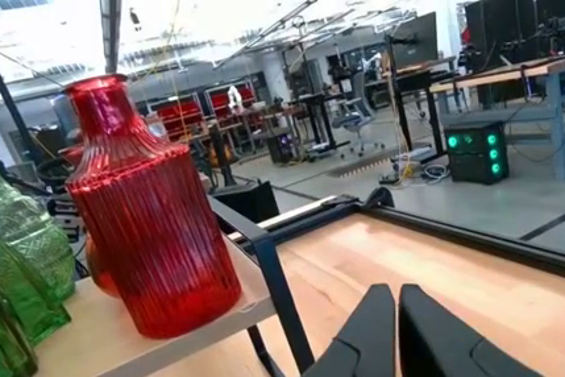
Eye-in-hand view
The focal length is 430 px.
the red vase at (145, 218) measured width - 5.8 cm
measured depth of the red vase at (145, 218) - 19.7 cm
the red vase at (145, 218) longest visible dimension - 12.6 cm
